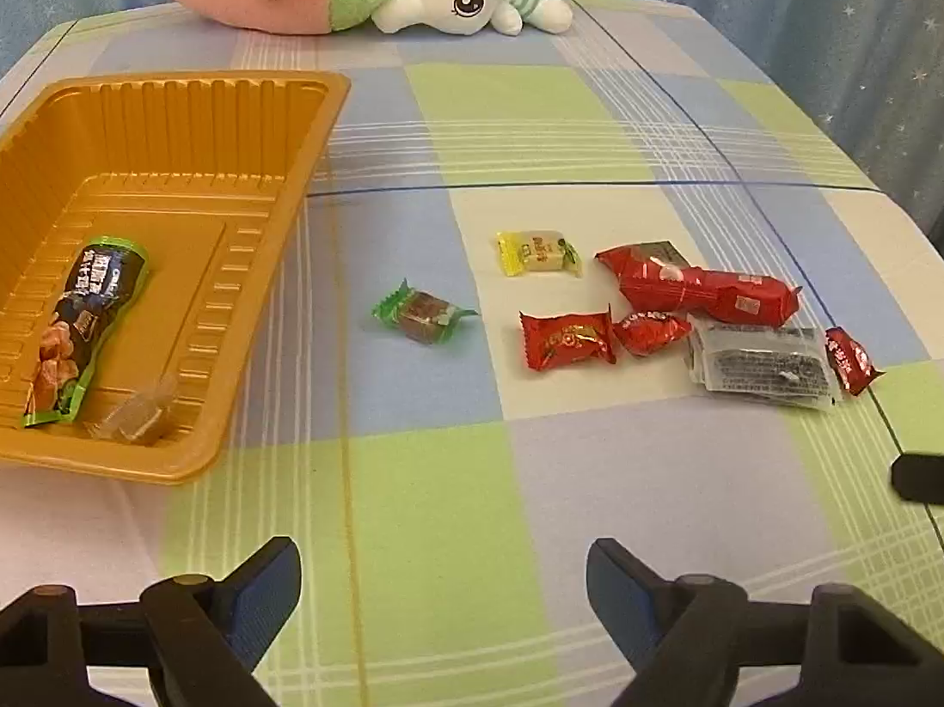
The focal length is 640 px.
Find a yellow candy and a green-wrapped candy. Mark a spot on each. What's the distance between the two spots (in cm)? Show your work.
Yellow candy: pixel (539, 254), depth ≈ 34.3 cm
Green-wrapped candy: pixel (423, 310), depth ≈ 30.6 cm
Gap across the image ≈ 7.2 cm
Depth gap = 34.3 − 30.6 = 3.7 cm
Total distance = √(gap across the image² + depth gap²) = √(7.2² + 3.7²) = 8.1 cm
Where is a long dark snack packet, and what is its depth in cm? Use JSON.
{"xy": [88, 327], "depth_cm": 28.0}
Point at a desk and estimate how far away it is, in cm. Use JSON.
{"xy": [444, 503], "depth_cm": 26.1}
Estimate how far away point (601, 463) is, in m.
0.276
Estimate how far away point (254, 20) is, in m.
0.494
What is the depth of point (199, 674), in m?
0.070
